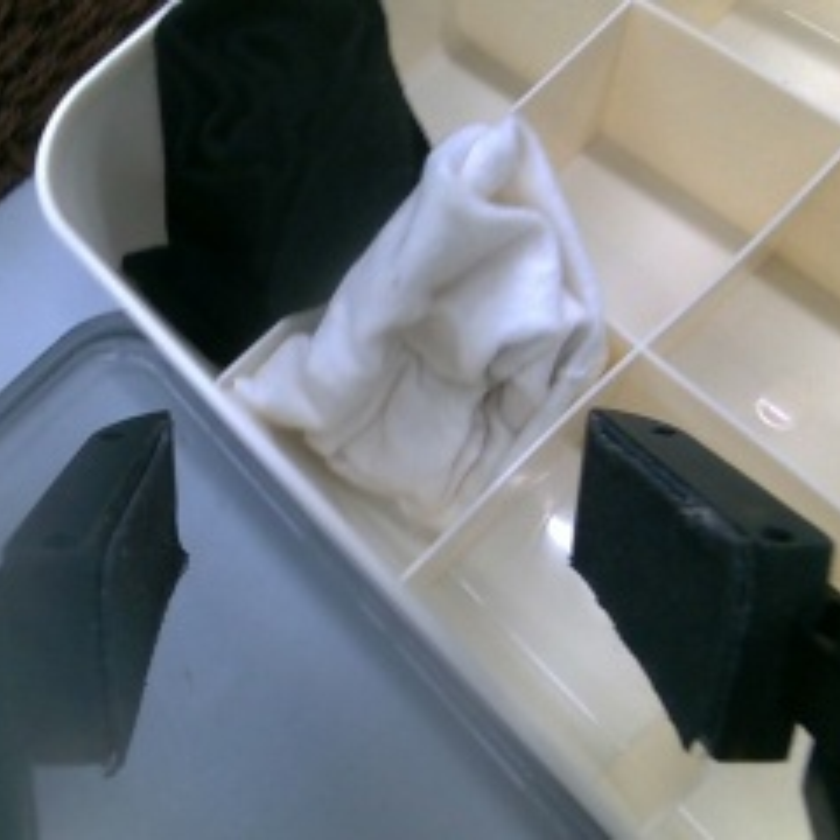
Q: For a person standing where the camera is and facing the same way, which hand, right or left, is nearer to the cream plastic divided box at [799, 145]?
A: right
Q: A person stands in front of the camera, facing it. Which of their hands, left or right, is farther from the black cloth at [292, 138]?
A: left
